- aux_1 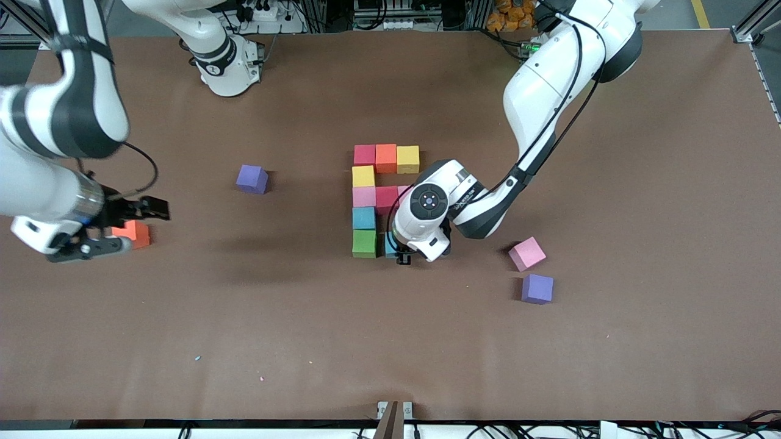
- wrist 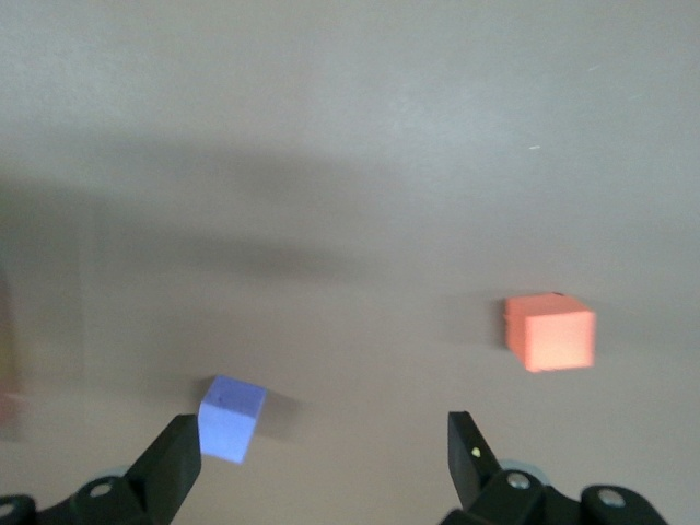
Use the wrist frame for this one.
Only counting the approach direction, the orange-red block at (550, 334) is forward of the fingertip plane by 23.8 cm.
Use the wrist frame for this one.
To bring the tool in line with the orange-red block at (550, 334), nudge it right.
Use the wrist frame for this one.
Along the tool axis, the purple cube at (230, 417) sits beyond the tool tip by 26.6 cm.
